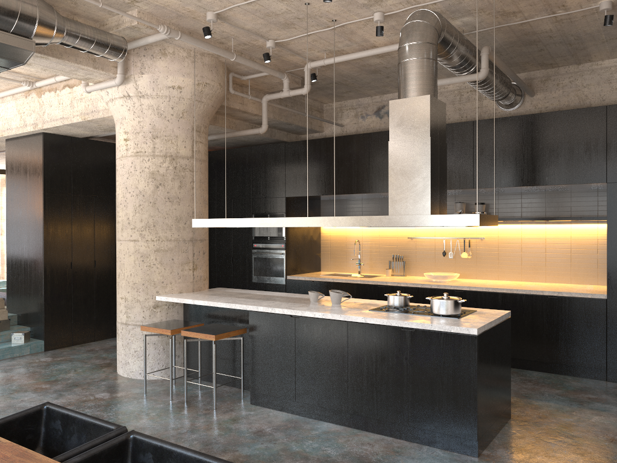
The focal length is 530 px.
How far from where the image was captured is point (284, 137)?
9.02 metres

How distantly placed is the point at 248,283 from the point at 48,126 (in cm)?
371

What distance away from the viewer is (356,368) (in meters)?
4.46

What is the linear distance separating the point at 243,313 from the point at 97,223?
362 cm

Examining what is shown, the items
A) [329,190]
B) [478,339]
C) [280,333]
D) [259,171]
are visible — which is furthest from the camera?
[259,171]

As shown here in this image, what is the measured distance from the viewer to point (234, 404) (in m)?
5.11

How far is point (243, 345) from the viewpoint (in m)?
5.31

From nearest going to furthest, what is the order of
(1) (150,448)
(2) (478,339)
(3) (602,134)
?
(1) (150,448) < (2) (478,339) < (3) (602,134)

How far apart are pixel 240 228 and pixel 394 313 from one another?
15.3 ft

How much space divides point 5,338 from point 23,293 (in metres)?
0.69

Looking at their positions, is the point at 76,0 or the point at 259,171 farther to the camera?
the point at 259,171

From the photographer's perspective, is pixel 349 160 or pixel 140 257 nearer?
pixel 140 257

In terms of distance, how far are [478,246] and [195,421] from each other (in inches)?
187

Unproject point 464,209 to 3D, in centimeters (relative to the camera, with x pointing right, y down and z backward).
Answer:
(222, -31, -759)

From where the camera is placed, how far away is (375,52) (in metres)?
6.02

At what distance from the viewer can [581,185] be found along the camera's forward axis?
6256 millimetres

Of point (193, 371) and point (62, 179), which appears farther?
point (62, 179)

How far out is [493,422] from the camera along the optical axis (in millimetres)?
4263

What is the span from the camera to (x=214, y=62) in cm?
615

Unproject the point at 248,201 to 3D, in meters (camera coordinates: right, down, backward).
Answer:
(-0.98, -0.49, -8.70)

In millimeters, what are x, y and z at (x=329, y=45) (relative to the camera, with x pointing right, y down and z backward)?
(247, -2146, -6168)

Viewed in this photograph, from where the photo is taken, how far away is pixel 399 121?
14.9ft

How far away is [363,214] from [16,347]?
17.4 ft
